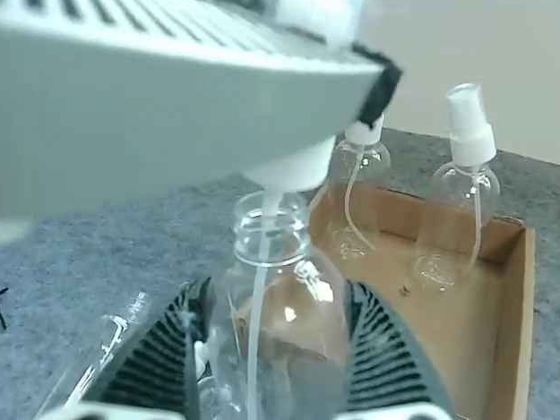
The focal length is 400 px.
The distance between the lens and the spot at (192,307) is 105 mm.
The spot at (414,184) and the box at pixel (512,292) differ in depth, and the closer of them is the box at pixel (512,292).
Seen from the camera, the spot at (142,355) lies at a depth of 87 mm.
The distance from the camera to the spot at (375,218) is 316 mm.
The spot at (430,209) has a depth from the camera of 263 mm.
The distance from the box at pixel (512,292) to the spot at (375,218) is 106 mm.
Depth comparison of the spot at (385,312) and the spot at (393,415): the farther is the spot at (385,312).
